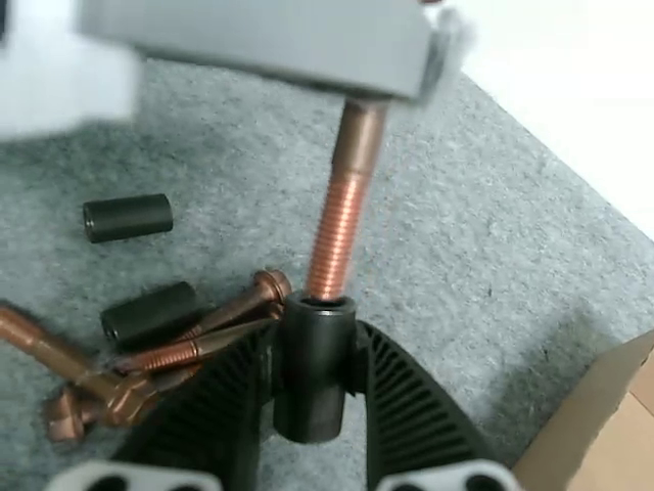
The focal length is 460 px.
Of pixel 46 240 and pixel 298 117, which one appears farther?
pixel 298 117

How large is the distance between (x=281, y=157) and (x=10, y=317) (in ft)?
0.514

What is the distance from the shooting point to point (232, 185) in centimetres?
24.3

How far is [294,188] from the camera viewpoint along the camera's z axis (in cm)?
26.0

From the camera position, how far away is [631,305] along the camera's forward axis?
0.326 metres

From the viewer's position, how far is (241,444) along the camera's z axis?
84 millimetres

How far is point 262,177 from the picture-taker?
255mm

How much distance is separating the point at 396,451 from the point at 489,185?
290mm

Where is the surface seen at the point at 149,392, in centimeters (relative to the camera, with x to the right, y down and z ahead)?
(-6.1, 4.7, 15.0)

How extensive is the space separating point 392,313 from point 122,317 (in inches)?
4.95

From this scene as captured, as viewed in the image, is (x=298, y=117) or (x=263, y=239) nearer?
(x=263, y=239)

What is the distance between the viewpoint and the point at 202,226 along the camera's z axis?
0.221m

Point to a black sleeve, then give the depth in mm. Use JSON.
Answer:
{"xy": [313, 358], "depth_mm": 115}

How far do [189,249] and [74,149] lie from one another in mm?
73

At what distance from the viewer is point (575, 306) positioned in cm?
30.0

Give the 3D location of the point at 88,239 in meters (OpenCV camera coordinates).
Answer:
(-0.105, -0.003, 0.195)

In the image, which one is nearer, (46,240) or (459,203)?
(46,240)

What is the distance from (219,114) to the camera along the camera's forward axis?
271 mm
